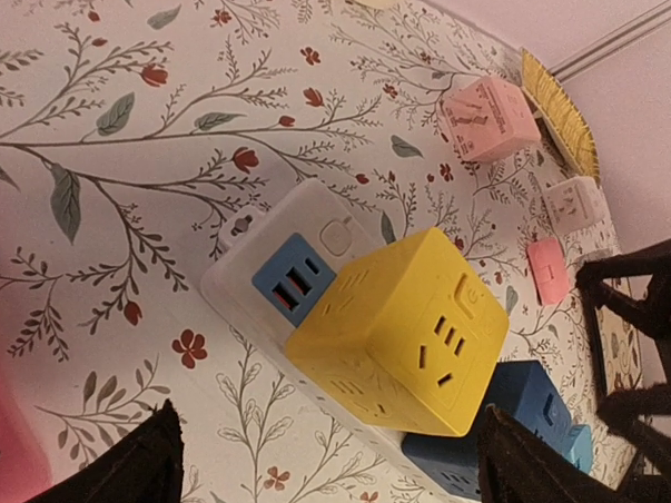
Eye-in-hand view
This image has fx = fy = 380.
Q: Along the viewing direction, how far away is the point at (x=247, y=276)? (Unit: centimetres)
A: About 15.5 centimetres
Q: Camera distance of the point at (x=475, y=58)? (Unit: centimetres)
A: About 40.3 centimetres
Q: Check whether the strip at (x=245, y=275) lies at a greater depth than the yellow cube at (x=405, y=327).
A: Yes
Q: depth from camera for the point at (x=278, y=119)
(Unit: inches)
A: About 8.7 inches
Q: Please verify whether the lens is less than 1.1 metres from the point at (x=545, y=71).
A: Yes
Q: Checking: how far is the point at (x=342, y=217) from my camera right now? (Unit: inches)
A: About 7.4 inches
